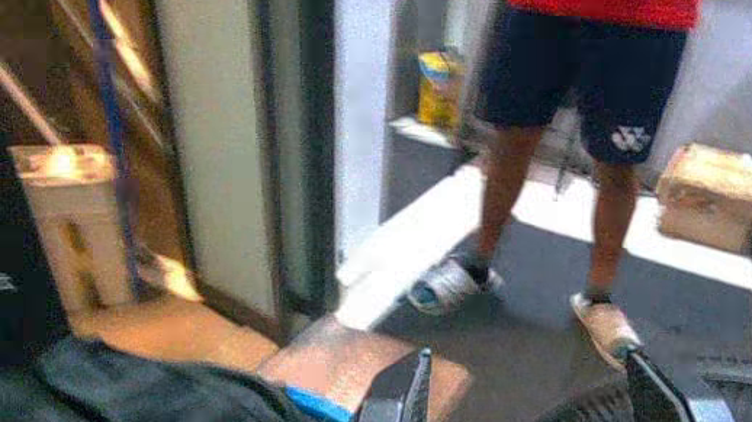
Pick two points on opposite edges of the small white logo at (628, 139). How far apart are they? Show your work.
True size ~ 7.9 cm
Edges: (611, 139), (651, 139)
Size in pixels = 651 - 611 = 40 px
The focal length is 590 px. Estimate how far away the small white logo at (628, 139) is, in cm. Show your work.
Depth = focal length * true size / size in pixels = 590 * 7.9 / 40 = 116.5 cm
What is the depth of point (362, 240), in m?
1.402
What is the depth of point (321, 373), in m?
1.206
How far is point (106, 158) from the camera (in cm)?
127.7
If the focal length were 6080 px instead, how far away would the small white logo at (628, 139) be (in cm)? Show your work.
Depth = focal length * true size / size in pixels = 6080 * 7.9 / 40 = 1200.8 cm
